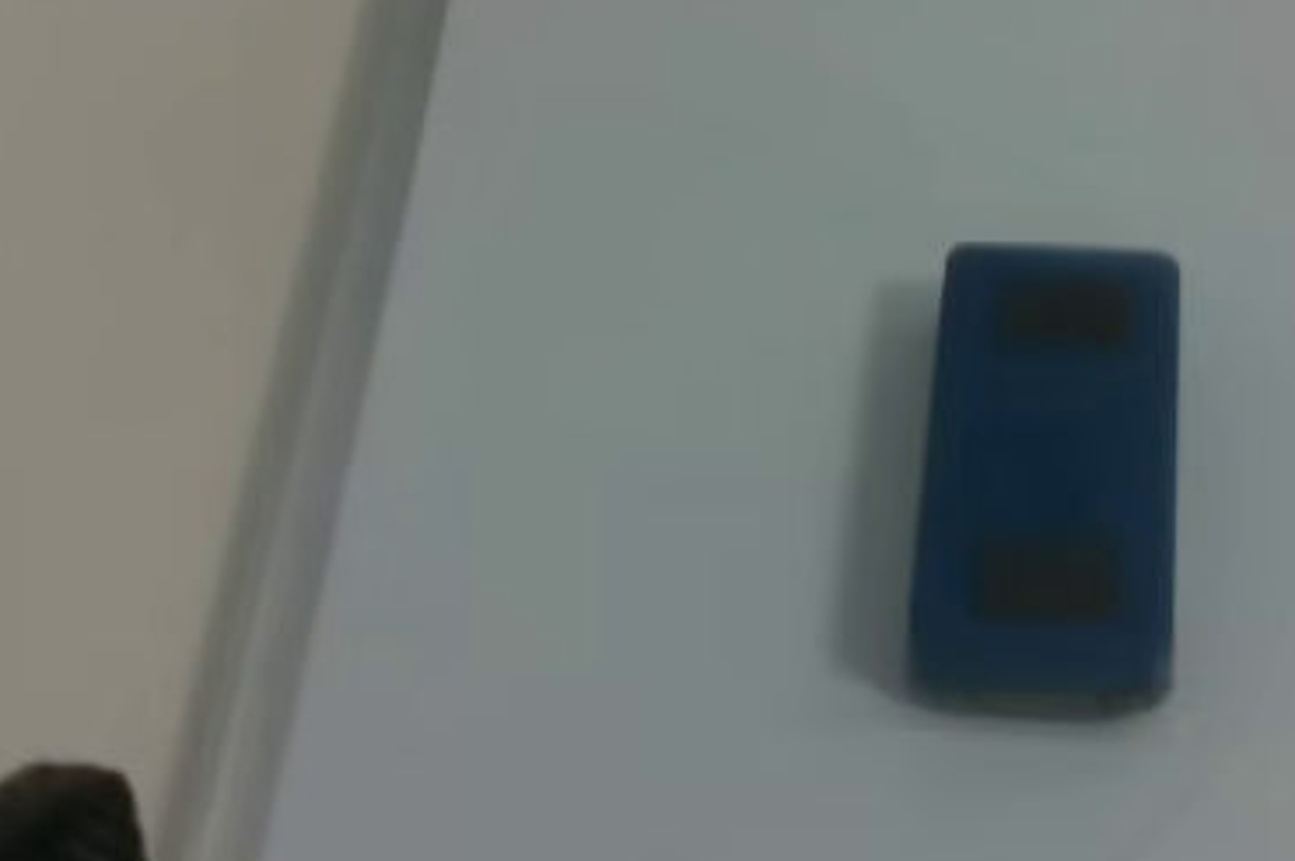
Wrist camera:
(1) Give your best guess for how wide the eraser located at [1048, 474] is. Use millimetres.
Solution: Around 54 mm.
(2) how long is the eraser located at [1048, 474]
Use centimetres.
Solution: Around 10.9 cm.
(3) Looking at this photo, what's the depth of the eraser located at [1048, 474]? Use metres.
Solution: Around 0.461 m.
